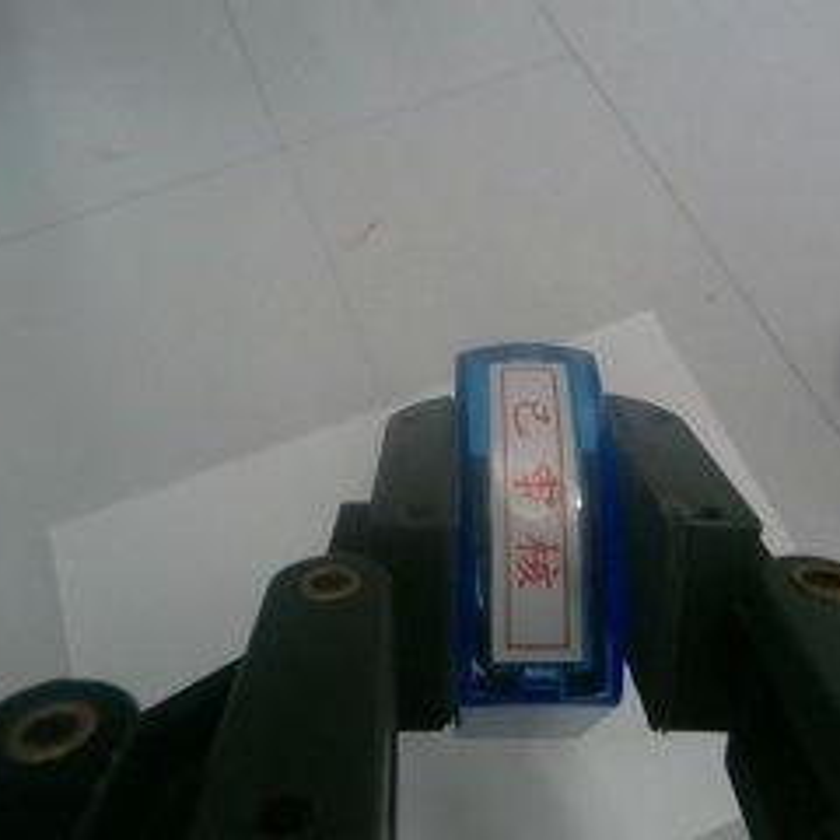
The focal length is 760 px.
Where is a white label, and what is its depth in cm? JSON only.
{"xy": [537, 488], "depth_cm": 8.5}
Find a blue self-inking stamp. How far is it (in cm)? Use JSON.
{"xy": [540, 547], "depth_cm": 8.4}
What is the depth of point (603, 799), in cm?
14.1
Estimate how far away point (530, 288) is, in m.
0.19
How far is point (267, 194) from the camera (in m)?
0.21
